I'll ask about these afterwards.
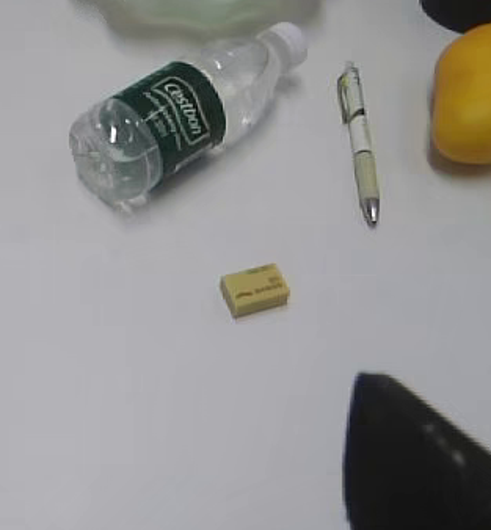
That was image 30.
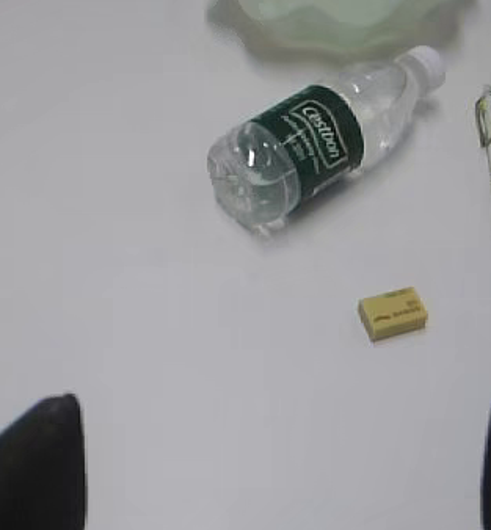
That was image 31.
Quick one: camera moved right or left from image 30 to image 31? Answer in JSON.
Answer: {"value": "left"}
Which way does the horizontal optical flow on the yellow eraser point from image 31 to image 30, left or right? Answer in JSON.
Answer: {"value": "left"}
